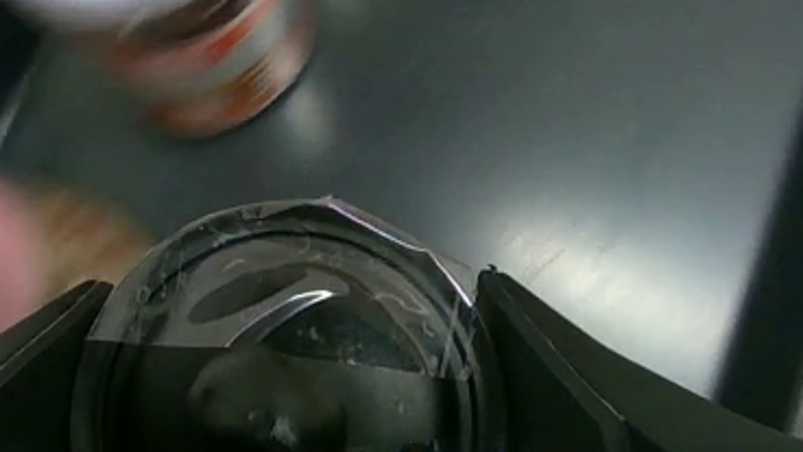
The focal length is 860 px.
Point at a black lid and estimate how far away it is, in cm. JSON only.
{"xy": [289, 402], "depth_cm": 11.4}
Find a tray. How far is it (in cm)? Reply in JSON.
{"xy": [609, 68], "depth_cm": 24.2}
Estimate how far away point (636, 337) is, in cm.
22.6
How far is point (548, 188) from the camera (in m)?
0.236
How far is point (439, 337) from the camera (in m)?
0.120
